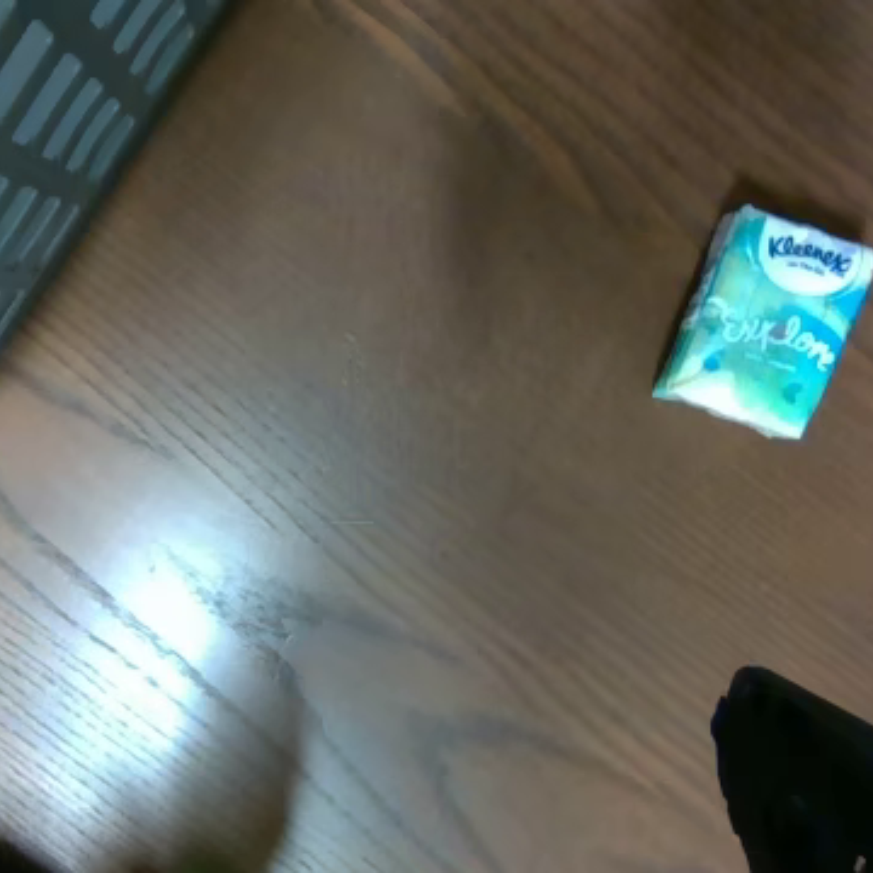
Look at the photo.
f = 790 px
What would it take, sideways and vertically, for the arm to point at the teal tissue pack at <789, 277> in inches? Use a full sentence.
The alignment correction needed for the teal tissue pack at <789, 277> in the end effector's frame is 6.5 inches to the right and 0.0 inches up.

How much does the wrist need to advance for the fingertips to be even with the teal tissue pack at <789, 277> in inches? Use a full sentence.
The remaining forward travel before the fingers are even with the teal tissue pack at <789, 277> is 8.1 inches.

